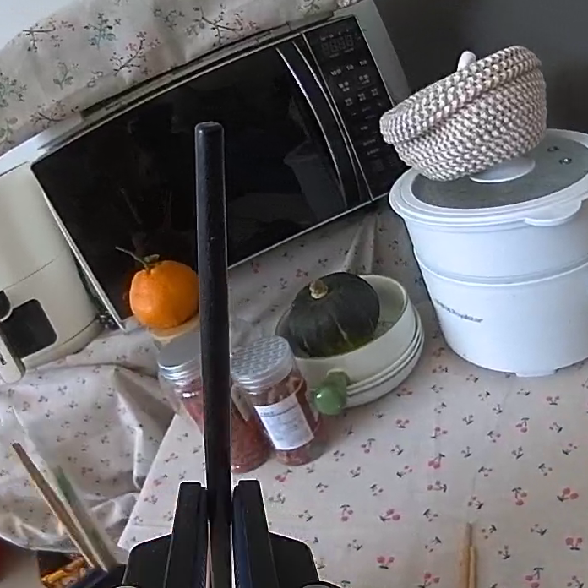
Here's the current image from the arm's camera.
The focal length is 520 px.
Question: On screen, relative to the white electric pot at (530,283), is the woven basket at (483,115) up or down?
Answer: up

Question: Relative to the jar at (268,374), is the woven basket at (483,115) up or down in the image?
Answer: up

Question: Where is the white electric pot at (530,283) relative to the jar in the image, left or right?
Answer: right

